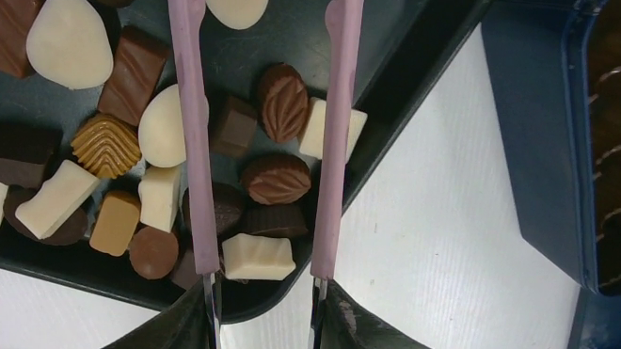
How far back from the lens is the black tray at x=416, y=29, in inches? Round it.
7 in.
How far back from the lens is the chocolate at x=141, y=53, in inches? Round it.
6 in.
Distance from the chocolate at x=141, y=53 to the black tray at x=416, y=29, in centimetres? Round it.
12 cm.
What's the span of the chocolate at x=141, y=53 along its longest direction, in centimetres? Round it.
4 cm.
